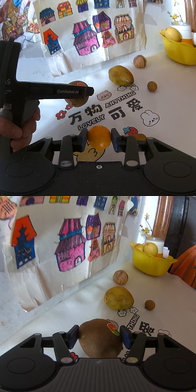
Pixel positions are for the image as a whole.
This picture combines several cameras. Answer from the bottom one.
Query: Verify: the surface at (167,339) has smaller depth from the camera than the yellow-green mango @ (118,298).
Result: Yes
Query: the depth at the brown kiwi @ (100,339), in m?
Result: 0.115 m
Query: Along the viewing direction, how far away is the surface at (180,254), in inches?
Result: 22.8 in
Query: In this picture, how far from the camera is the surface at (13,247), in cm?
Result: 11.8 cm
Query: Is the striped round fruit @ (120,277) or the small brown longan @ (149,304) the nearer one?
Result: The small brown longan
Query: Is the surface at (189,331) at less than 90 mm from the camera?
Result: No
